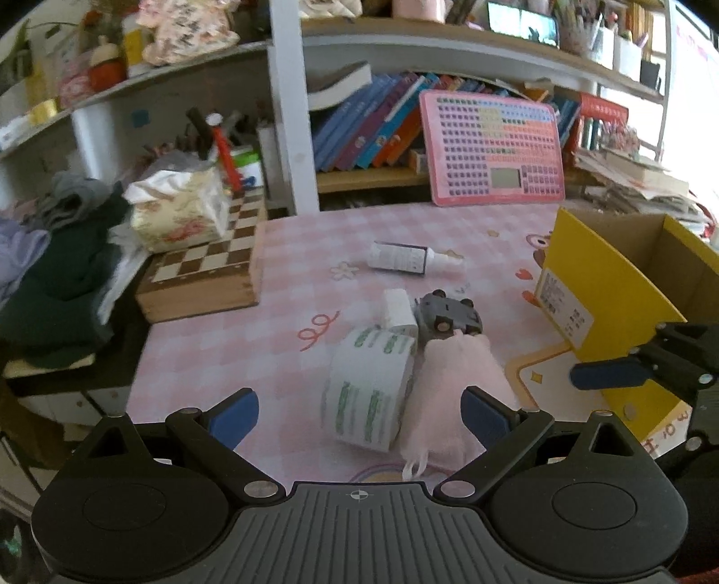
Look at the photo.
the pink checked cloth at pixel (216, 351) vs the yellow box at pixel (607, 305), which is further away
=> the pink checked cloth
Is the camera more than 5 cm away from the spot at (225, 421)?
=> yep
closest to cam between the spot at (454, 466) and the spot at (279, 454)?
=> the spot at (454, 466)
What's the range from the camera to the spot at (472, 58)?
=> about 59.2 cm
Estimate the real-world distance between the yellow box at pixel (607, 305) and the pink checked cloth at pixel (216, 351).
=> about 37.4 cm
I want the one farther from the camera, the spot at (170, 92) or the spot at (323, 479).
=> the spot at (170, 92)
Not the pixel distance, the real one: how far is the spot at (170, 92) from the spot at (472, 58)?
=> about 71.4 cm
